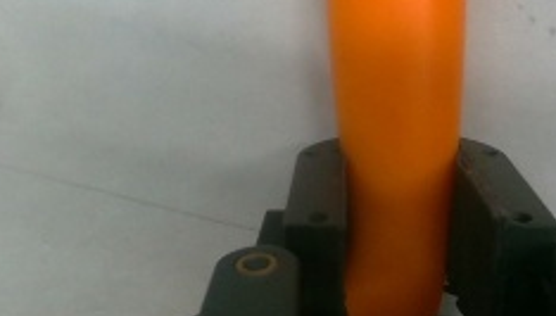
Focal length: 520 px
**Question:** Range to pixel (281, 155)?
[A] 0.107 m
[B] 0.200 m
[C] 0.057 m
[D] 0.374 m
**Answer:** [A] 0.107 m

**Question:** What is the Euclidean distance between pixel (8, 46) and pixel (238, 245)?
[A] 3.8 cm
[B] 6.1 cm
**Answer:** [B] 6.1 cm

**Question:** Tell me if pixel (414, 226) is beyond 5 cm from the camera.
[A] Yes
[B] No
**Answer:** [A] Yes

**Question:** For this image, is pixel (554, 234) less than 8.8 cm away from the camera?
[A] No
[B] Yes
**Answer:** [B] Yes

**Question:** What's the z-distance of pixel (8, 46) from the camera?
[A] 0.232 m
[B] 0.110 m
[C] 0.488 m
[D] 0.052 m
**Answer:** [B] 0.110 m

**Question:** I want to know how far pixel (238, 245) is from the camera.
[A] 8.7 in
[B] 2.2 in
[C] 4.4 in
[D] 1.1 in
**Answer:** [C] 4.4 in

